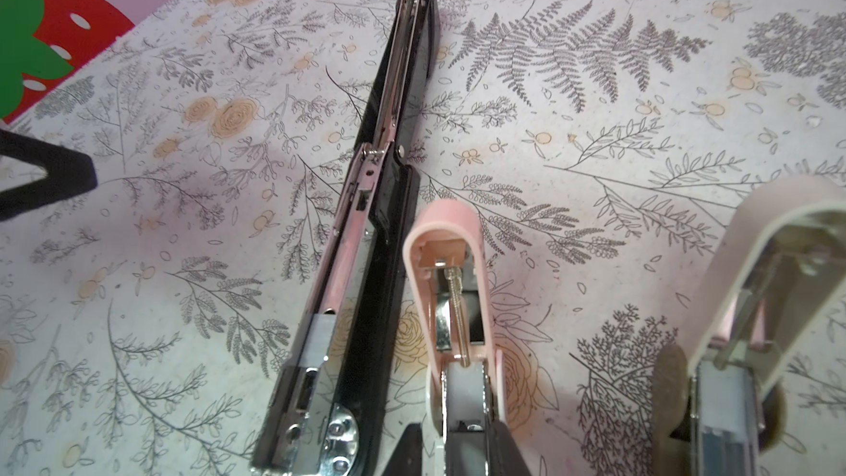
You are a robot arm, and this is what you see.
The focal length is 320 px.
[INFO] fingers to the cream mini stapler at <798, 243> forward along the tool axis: 6 millimetres
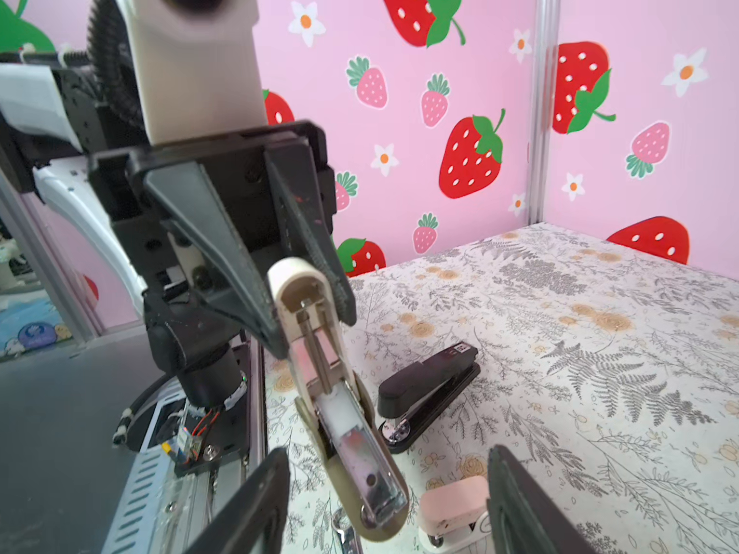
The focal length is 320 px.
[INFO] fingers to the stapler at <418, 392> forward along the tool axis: 180 millimetres
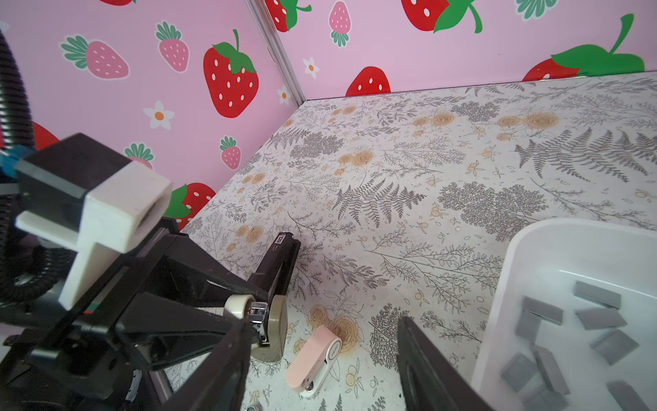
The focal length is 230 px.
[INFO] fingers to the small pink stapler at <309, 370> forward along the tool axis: 76 millimetres
